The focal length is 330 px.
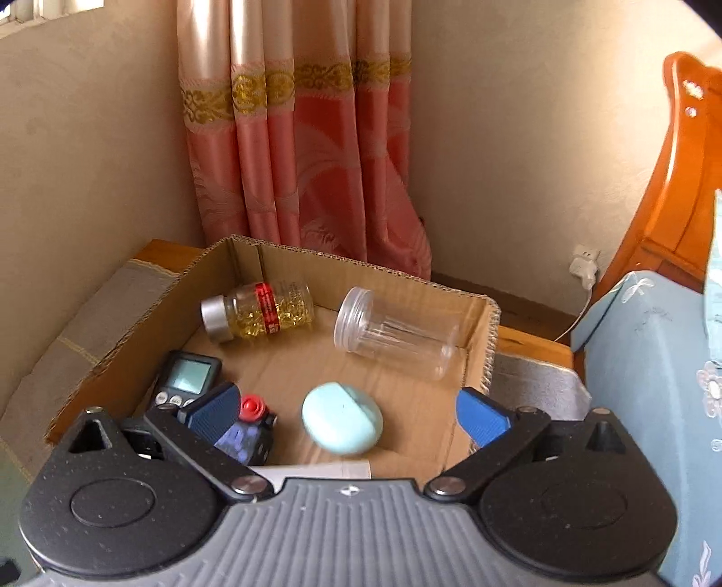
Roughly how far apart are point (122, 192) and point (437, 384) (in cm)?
44.4

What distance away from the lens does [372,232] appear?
0.723m

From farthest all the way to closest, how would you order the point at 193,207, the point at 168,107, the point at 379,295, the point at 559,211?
the point at 559,211, the point at 193,207, the point at 168,107, the point at 379,295

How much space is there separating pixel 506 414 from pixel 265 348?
0.229m

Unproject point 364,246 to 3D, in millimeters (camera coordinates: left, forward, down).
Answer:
(-34, 715, -137)

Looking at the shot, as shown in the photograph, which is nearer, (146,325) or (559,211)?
(146,325)

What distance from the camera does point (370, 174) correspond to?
2.048 ft

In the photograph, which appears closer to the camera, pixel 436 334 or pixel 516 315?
pixel 436 334

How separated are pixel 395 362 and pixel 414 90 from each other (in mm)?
776

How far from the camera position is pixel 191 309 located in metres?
0.281

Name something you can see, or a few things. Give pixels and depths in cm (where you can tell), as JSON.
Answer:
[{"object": "pill bottle", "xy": [256, 311], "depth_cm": 26.5}, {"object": "clear jar", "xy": [397, 334]}, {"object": "pale blue egg-shaped case", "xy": [341, 417], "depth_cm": 22.0}, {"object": "cardboard box", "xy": [138, 329], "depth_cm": 22.5}]

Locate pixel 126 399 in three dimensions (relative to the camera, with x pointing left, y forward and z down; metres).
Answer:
(0.180, 0.221, 0.072)

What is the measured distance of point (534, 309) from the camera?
3.443 feet

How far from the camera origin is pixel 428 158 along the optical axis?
850 millimetres

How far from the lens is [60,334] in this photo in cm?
29.2

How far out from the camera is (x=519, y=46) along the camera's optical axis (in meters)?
0.547

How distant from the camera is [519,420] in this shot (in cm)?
8.1

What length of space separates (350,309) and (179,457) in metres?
0.195
